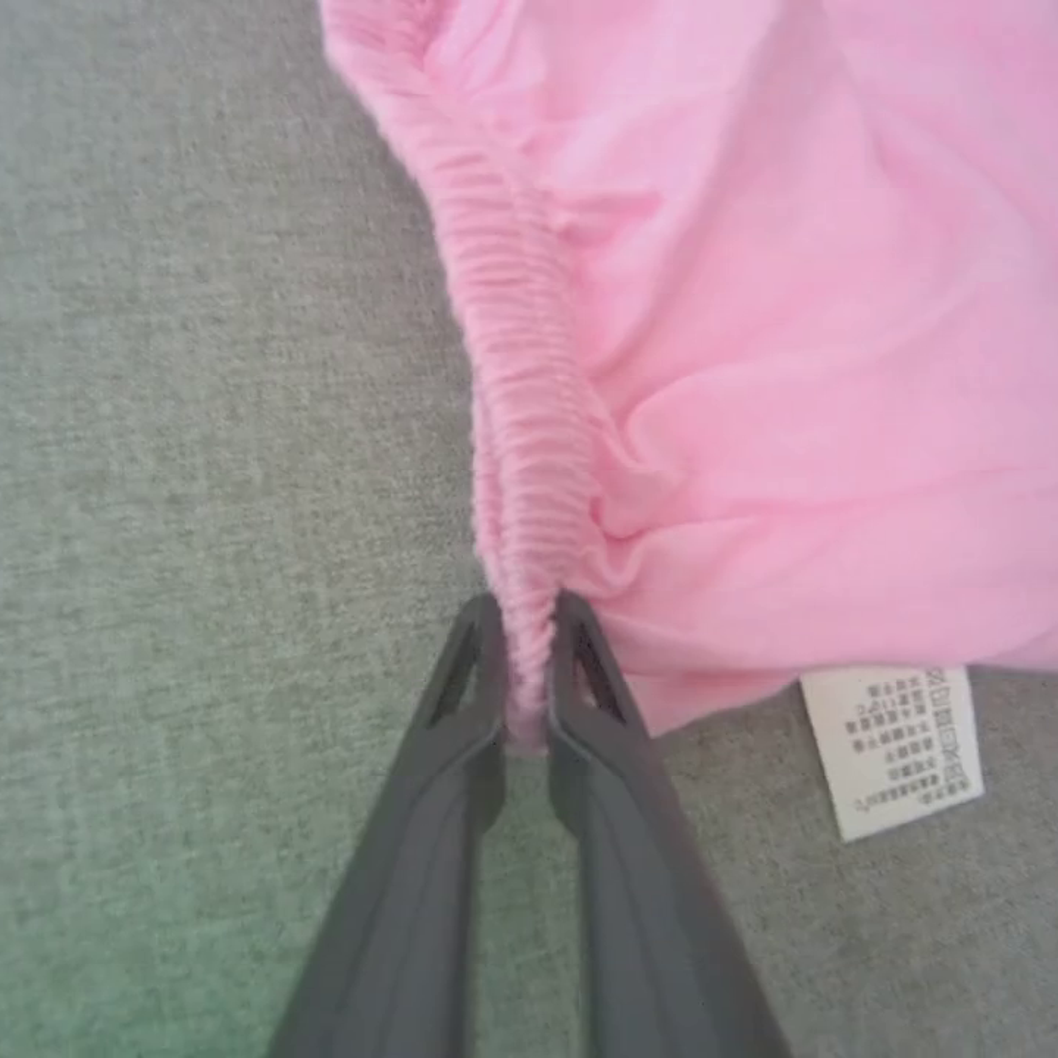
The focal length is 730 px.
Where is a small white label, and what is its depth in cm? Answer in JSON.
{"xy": [894, 750], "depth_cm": 11.4}
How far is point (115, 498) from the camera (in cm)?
10.1
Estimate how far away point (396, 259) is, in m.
0.126
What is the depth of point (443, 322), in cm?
12.2
